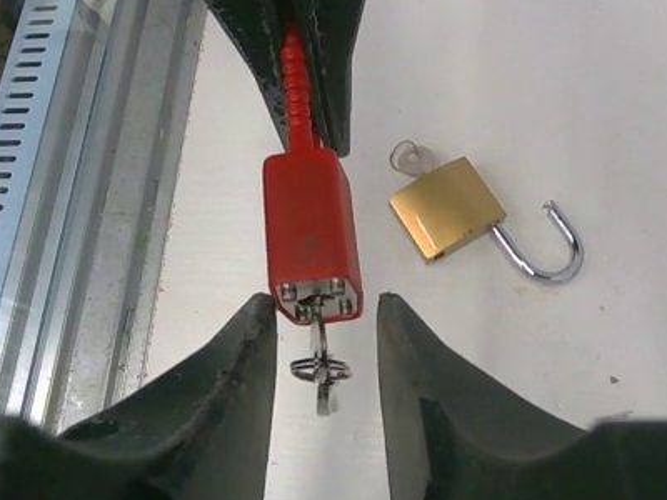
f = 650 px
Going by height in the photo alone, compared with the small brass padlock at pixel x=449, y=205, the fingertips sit lower.
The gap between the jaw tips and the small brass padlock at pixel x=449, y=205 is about 20cm.
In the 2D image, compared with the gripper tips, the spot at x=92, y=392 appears lower.
